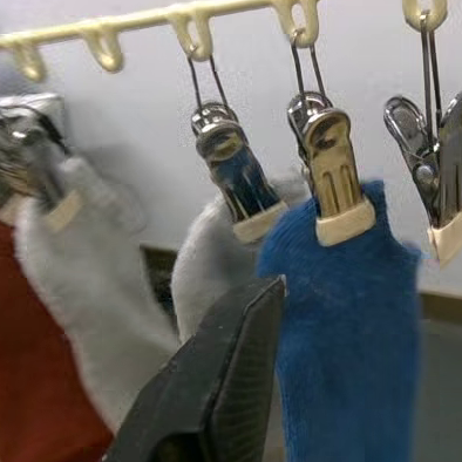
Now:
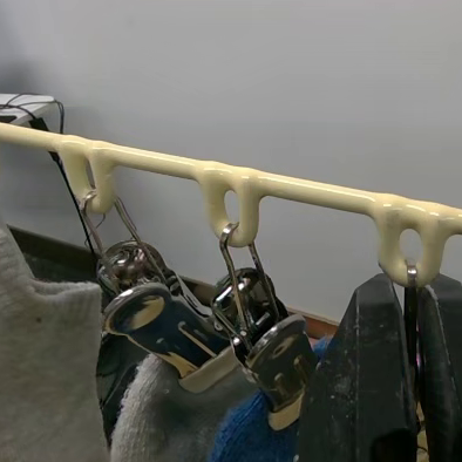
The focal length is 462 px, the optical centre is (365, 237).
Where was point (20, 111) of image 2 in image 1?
[27, 111]
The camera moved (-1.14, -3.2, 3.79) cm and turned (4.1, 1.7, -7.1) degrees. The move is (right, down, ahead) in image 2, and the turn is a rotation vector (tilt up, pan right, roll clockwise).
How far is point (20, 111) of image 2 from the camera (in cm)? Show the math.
Same point in image 1: (27, 111)
Lens distortion: too large to triangulate
Depth by eye: about 89.5 cm
